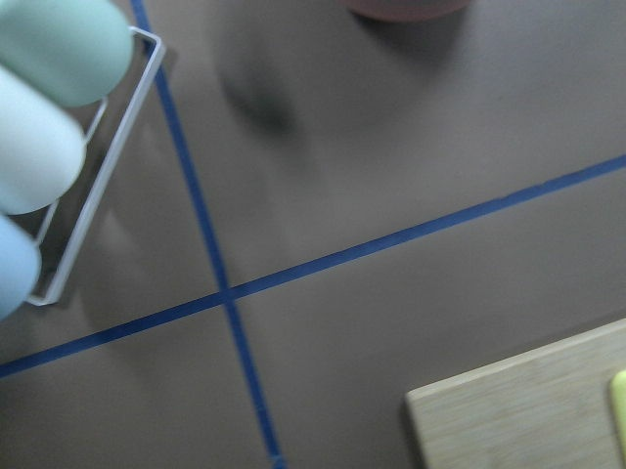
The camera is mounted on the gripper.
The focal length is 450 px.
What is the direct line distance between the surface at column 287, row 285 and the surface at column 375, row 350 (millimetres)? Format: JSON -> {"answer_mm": 87}
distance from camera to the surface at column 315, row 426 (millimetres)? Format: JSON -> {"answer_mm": 357}
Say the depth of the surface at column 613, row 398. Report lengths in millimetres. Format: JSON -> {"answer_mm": 343}
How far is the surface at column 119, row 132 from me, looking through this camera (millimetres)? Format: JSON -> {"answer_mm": 366}
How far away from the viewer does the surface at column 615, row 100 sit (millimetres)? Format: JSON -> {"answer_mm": 375}
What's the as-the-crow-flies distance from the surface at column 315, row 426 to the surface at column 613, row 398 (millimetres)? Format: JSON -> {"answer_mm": 228}
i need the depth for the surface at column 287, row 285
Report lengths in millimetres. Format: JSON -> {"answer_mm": 362}
